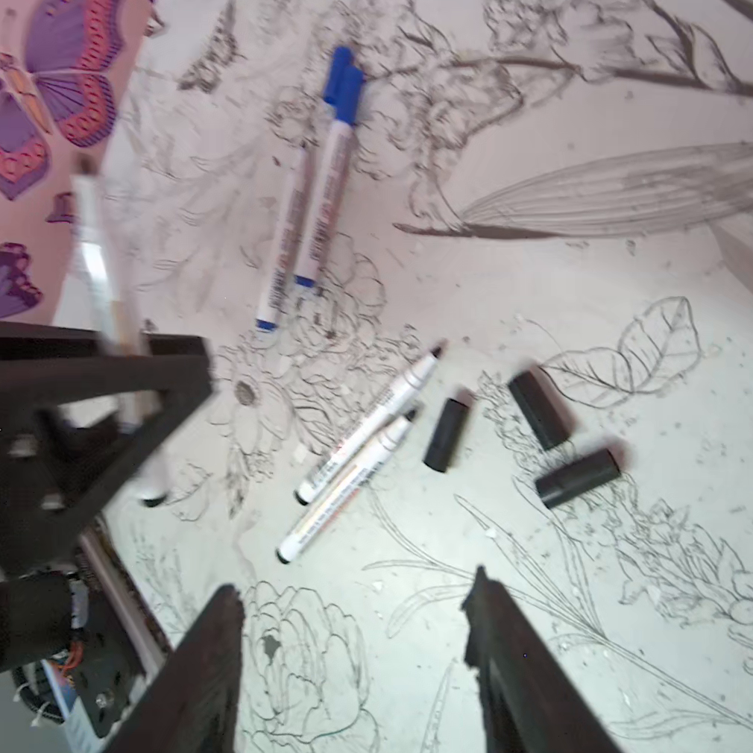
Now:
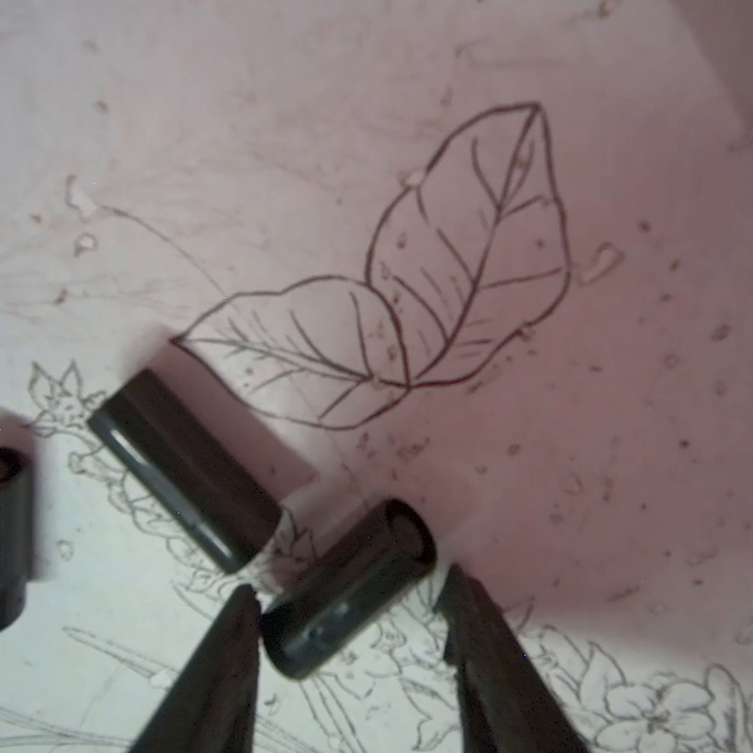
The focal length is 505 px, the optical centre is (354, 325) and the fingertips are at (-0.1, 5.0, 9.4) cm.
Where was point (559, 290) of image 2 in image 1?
[695, 359]
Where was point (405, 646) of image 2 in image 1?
[620, 527]
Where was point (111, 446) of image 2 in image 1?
[504, 402]
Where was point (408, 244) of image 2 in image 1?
[636, 339]
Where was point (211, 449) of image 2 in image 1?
[547, 403]
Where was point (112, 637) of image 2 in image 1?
[475, 503]
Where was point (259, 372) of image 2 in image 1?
[570, 381]
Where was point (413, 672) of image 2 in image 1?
[623, 545]
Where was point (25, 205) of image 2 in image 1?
[499, 317]
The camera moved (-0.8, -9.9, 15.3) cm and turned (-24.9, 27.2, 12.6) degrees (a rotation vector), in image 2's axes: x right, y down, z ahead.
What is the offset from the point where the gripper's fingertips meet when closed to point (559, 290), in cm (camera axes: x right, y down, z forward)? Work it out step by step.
Same point in image 1: (695, 359)
Lens distortion: small
With the camera's turn undone = (695, 359) rotated by (24.9, -27.2, -12.6) degrees = (404, 96)
Shift in y = 96 - 290 = -194 px
Pixels from centre = 96 - 325 = -229 px
Depth = (focal length · move down - pixels from centre · move ahead) / shift = (505 · (-9.9) - (-229) · 15.3) / (-194) = (-4999.5 - (-3503.7)) / (-194) = -1495.8 / (-194) = 7.7 cm
Right of the camera = (x - centre x) · depth / focal length = (559 - 354) · 7.7 / 505 = 3.1 cm
Down from the camera = (y - centre y) · depth / focal length = (290 - 325) · 7.7 / 505 = -0.5 cm
Offset = (right, down, depth) - fingertips = (3.1, -0.5, 7.7) - (-0.1, 5.0, 9.4) = (3.2, -5.5, -1.7) cm
Between the fingers? no
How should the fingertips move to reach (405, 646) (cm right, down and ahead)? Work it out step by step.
Same point in image 1: (620, 527)
Lens distortion: small
With the camera's turn undone = (620, 527) rotated by (24.9, -27.2, -12.6) degrees = (360, 258)
Shift in y = 258 - 646 = -388 px
Pixels from centre = 258 - 325 = -67 px
Depth = (focal length · move down - pixels from centre · move ahead) / shift = (505 · (-9.9) - (-67) · 15.3) / (-388) = (-4999.5 - (-1025.1)) / (-388) = -3974.4 / (-388) = 10.2 cm
Right of the camera ≈ 1.1 cm
Down from the camera ≈ 6.1 cm
Offset = (right, down, depth) - fingertips = (1.1, 6.1, 10.2) - (-0.1, 5.0, 9.4) = (1.2, 1.1, 0.8) cm
Between the fingers? maybe
